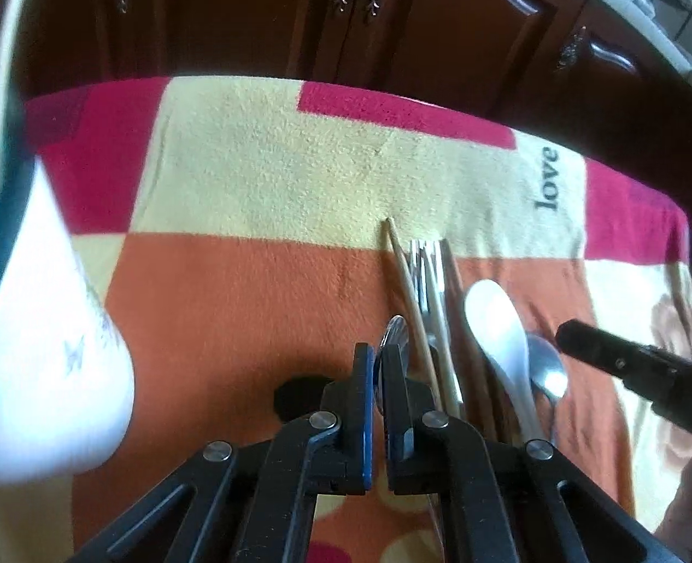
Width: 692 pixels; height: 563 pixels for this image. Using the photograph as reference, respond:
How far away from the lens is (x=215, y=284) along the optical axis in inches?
6.76

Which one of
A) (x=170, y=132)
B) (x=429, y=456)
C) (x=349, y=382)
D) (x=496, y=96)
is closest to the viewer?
(x=429, y=456)

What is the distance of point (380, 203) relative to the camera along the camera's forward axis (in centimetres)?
20.5

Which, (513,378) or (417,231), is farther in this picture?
(417,231)

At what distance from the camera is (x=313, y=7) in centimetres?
41.3

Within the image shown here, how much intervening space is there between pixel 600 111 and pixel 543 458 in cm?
84.3

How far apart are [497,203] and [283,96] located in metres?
0.163

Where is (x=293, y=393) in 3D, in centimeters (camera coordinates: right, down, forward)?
(-2.5, 5.3, 15.2)

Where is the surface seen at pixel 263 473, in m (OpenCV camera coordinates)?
(-0.018, 0.041, 0.063)

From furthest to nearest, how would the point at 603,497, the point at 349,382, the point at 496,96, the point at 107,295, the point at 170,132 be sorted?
the point at 496,96 > the point at 170,132 > the point at 107,295 > the point at 349,382 > the point at 603,497

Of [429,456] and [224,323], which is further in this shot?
[224,323]

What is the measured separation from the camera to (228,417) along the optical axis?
5.52 inches

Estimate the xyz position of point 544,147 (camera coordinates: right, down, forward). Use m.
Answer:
(0.158, -0.108, 0.222)

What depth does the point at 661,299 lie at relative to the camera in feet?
0.792

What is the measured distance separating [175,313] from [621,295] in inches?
13.45

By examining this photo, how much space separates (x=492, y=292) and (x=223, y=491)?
0.574ft

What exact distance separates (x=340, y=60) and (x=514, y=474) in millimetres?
625

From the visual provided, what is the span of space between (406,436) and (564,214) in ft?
0.786

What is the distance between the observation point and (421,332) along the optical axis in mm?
175

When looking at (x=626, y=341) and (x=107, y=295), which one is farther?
(x=107, y=295)

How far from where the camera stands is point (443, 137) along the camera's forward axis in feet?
0.679

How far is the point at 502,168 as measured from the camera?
0.216 m

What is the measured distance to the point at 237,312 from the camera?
167mm
